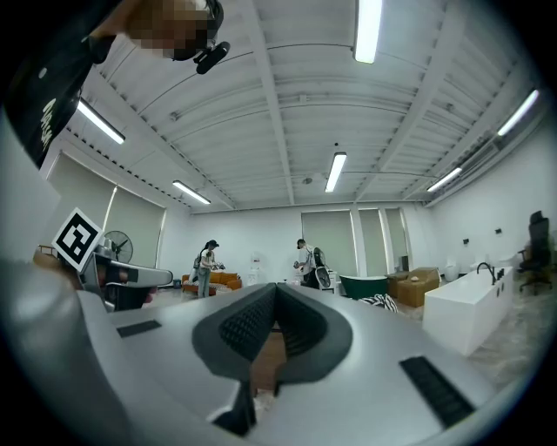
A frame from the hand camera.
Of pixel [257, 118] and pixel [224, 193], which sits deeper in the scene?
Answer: pixel [224, 193]
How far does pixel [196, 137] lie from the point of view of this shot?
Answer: 1.65m
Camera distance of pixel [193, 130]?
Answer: 1.51m
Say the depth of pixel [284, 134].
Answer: 1.75m
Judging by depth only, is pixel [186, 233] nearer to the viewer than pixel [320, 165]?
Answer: no
